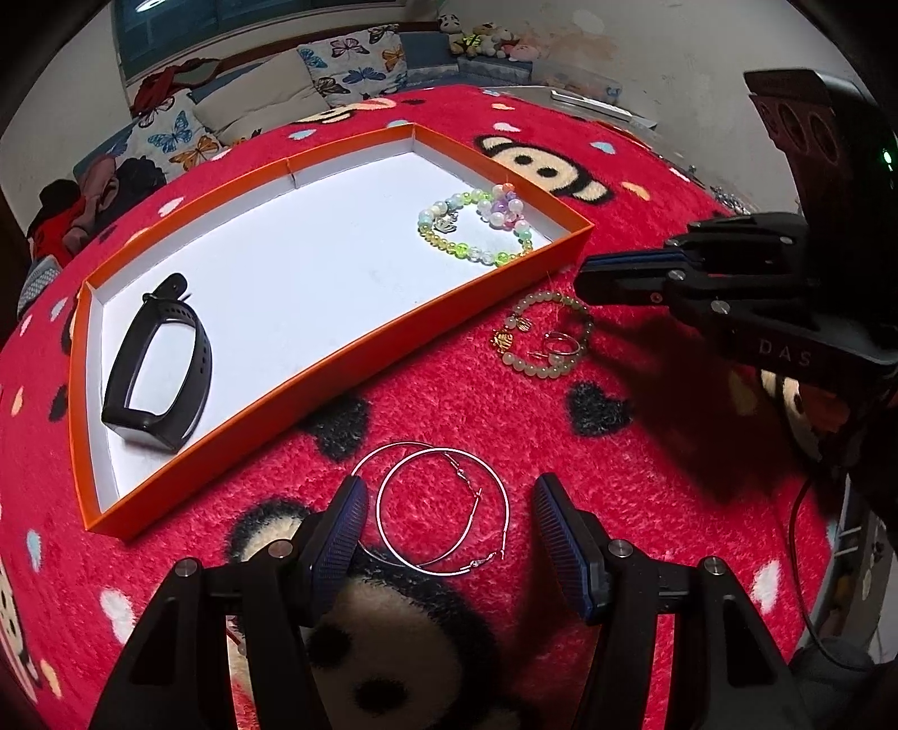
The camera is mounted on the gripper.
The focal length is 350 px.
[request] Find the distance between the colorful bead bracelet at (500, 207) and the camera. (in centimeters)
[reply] around 20.8 centimetres
